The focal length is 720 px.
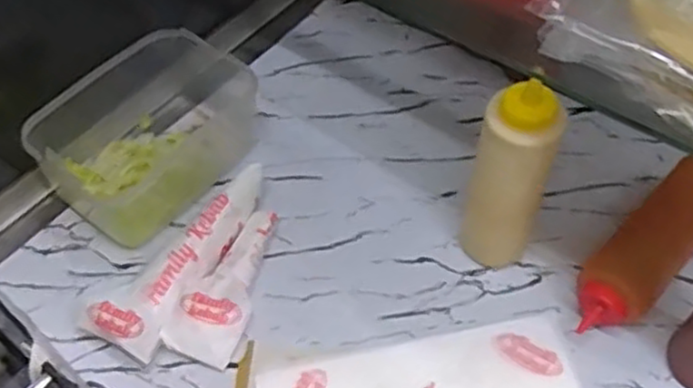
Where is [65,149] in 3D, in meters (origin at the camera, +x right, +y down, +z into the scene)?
(-0.268, -0.043, 0.685)

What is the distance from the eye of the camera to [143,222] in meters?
0.645

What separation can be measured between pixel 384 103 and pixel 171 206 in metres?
0.245

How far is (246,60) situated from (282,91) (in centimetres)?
5.9

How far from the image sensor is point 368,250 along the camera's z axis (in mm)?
646

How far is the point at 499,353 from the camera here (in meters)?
0.575

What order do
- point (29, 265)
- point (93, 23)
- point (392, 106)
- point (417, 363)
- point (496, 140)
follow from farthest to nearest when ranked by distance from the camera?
point (93, 23) > point (392, 106) > point (29, 265) > point (417, 363) > point (496, 140)

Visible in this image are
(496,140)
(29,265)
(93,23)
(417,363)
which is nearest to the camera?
(496,140)

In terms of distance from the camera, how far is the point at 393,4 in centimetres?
82.7

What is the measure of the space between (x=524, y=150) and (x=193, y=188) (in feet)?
1.012

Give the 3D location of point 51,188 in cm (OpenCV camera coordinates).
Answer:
(-27.5, -0.6, 66.9)

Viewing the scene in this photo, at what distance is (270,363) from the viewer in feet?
1.892

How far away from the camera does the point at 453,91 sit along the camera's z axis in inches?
29.94

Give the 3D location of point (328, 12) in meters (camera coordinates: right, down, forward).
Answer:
(-0.021, -0.212, 0.835)

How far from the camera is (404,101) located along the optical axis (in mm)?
752

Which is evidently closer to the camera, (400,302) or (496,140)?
(496,140)

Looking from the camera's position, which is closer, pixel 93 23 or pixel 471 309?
pixel 471 309

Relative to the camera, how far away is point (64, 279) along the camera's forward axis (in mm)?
629

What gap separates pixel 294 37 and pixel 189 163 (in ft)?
0.750

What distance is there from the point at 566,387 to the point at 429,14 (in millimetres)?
441

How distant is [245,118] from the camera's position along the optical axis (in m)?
0.683

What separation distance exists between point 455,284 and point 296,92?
10.74 inches

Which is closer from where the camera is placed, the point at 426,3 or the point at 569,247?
the point at 569,247
